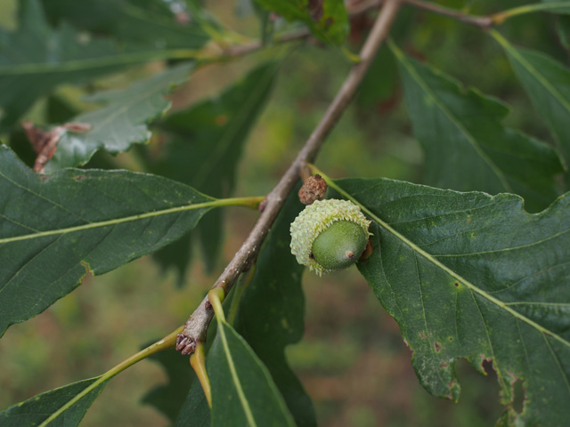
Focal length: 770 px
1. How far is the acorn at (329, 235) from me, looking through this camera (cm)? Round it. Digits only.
16
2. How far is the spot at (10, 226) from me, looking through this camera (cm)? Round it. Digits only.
16
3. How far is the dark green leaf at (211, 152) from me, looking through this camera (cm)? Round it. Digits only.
25
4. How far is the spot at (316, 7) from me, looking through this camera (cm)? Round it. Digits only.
19
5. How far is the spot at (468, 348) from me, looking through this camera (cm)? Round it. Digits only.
15
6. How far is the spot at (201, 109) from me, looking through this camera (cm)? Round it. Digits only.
25
